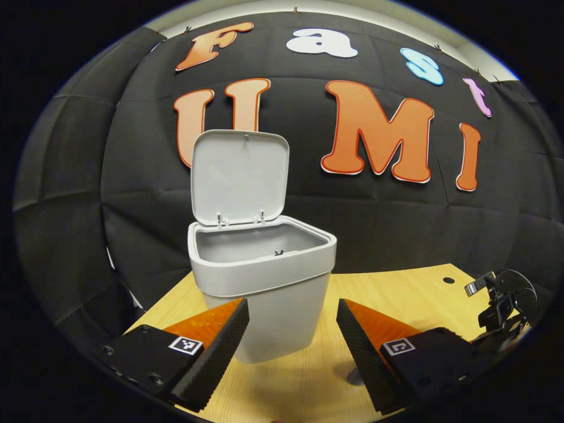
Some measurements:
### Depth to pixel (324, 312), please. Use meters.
Around 0.48 meters

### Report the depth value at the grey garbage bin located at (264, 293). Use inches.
Around 9 inches

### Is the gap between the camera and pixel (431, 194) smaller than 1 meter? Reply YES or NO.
YES

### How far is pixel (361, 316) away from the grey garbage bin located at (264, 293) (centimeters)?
Around 16 centimeters

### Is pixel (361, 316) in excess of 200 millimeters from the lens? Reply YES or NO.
NO

